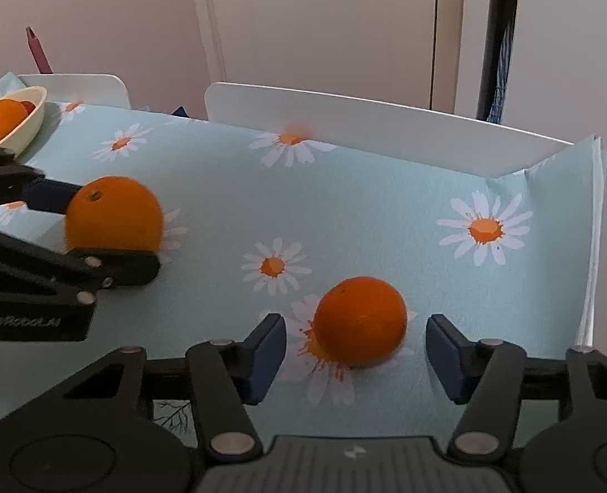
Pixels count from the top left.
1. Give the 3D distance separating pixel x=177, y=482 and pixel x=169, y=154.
Around 0.278 meters.
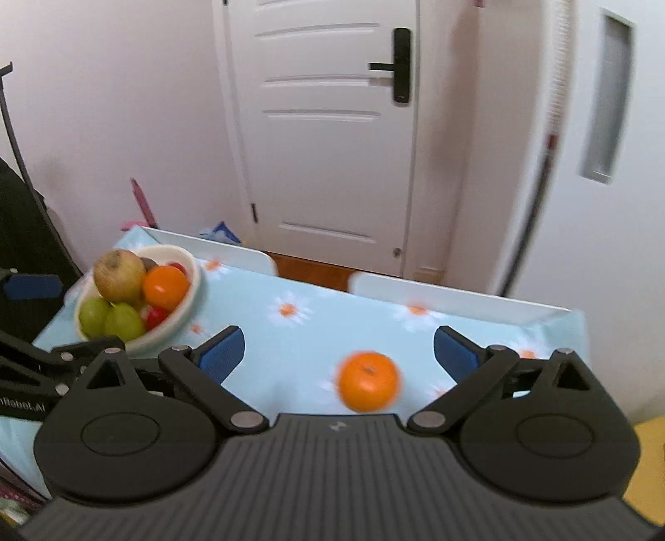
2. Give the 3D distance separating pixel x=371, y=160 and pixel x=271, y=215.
Around 0.602 meters.
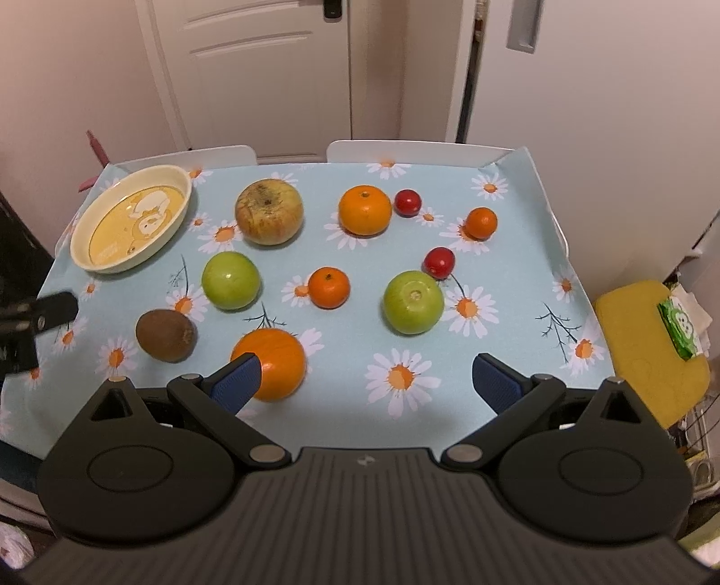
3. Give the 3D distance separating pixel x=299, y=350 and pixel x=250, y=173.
Around 0.304 meters.
